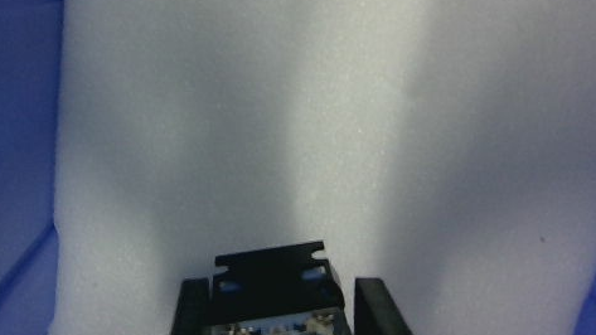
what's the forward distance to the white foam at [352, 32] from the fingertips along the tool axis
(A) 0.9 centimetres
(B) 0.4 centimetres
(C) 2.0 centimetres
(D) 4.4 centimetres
C
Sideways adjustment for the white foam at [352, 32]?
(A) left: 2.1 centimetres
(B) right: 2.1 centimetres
B
